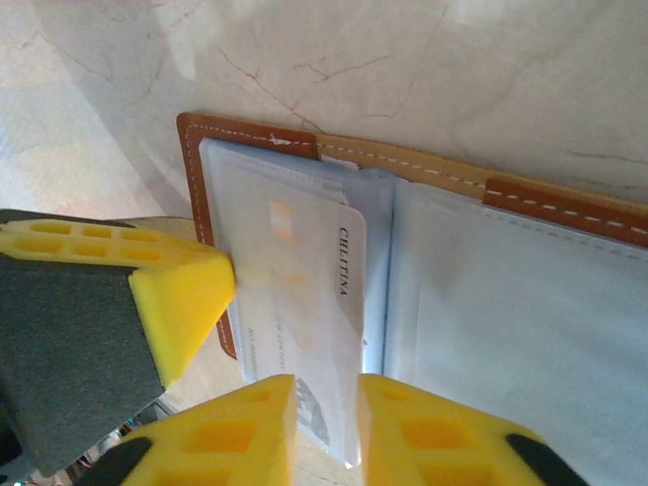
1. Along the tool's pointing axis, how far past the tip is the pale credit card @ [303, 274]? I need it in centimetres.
2.5 centimetres
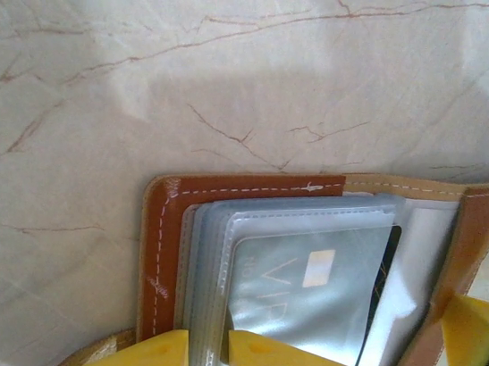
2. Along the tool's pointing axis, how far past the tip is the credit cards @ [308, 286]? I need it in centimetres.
0.9 centimetres
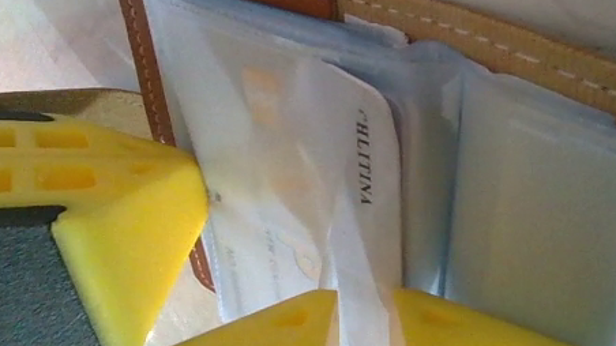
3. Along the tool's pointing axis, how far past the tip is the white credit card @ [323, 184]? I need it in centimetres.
0.5 centimetres
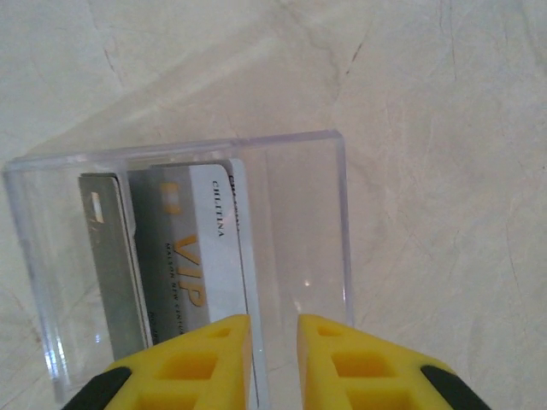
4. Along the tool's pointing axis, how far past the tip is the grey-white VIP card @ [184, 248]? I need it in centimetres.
3.0 centimetres
